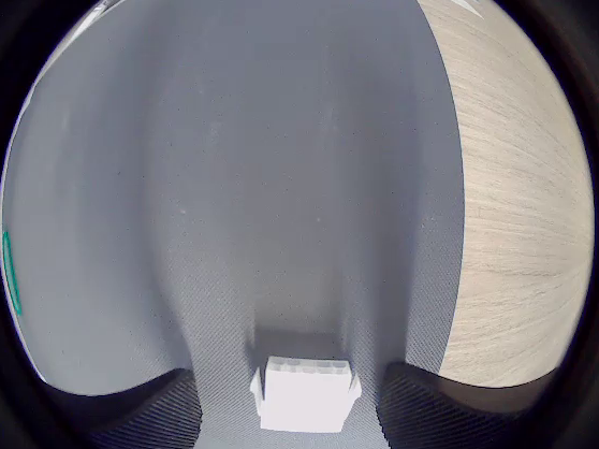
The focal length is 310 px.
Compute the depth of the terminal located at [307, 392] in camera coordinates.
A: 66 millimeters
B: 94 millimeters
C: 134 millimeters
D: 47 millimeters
A
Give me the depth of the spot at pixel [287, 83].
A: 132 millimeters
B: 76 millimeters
B
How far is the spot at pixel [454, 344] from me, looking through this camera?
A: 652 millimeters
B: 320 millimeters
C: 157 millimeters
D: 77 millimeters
D
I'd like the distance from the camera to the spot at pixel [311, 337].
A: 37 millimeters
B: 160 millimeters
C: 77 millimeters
C
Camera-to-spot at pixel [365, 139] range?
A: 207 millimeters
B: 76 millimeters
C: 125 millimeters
B
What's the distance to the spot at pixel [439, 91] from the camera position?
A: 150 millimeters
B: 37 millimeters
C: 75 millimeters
C
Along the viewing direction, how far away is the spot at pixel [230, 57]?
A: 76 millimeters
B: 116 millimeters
A
